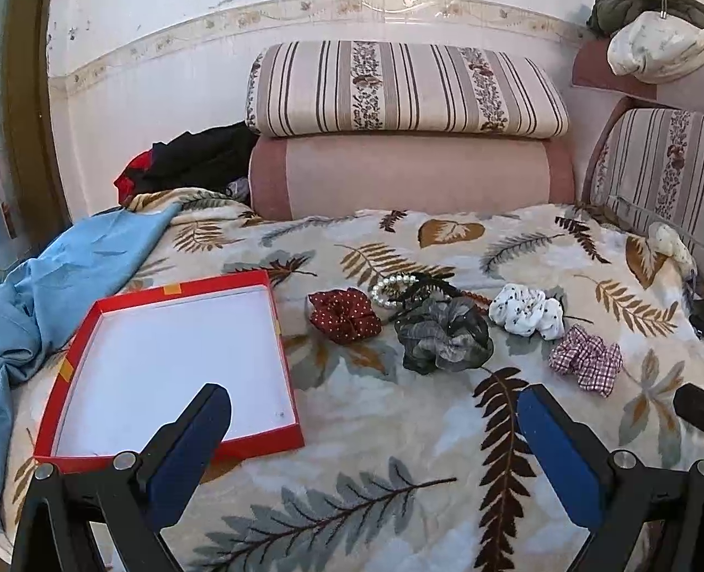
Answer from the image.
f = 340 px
please estimate depth for the dark red scrunchie at pixel (344, 314)
a) 79.2 cm b) 377.2 cm c) 172.8 cm d) 36.3 cm
-> d
please estimate depth for the point at (548, 535)
a) 15.7 cm b) 26.3 cm
-> a
please estimate depth for the shallow red box at pixel (102, 316)
a) 80.3 cm b) 168.1 cm c) 38.4 cm
-> c
please estimate depth for the point at (517, 336)
a) 13.3 cm b) 34.6 cm c) 21.5 cm
-> b
please estimate depth for the grey scrunchie at pixel (444, 341)
a) 162.4 cm b) 27.9 cm c) 90.2 cm d) 50.1 cm
-> b
please estimate depth for the point at (232, 93)
a) 85.8 cm b) 262.8 cm c) 459.8 cm d) 150.1 cm
-> a
is the camera less than 70 cm away from the white dotted scrunchie at pixel (526, 309)
a) No b) Yes
-> b
Quick one: the black hair clip at pixel (428, 286) or the checked scrunchie at pixel (588, 359), which is farther out from the camera?
a) the checked scrunchie b) the black hair clip
-> b
